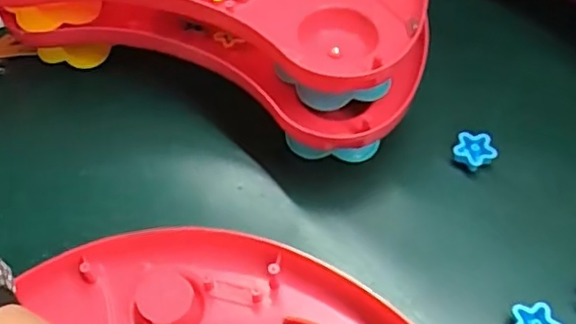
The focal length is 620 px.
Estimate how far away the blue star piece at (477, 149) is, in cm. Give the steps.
Endpoints: (451, 152), (498, 152)
True span ≈ 3.2 cm
Span in the image = 498 - 451 = 47 px
Depth = focal length × true span / span in the image = 620 × 3.2 / 47 = 42.2 cm
